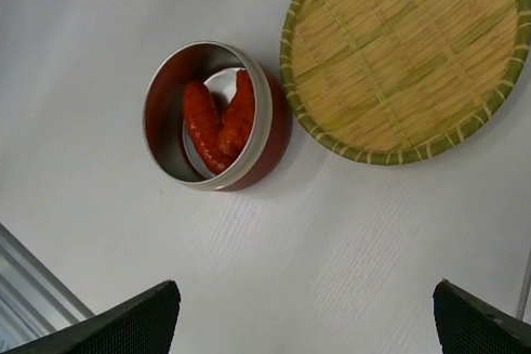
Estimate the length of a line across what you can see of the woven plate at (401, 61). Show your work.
True size ≈ 17.2 cm
Opposite edges: (281, 68), (522, 68)
Size in the image = 522 − 281 = 241 px
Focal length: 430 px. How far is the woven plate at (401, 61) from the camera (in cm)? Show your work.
Depth = focal length × true size / size in the image = 430 × 17.2 / 241 = 30.7 cm
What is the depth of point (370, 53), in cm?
31.8
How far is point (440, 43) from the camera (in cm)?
29.7
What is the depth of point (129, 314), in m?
0.11
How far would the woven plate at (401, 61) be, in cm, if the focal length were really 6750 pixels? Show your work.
Depth = focal length × true size / size in the image = 6750 × 17.2 / 241 = 481.7 cm
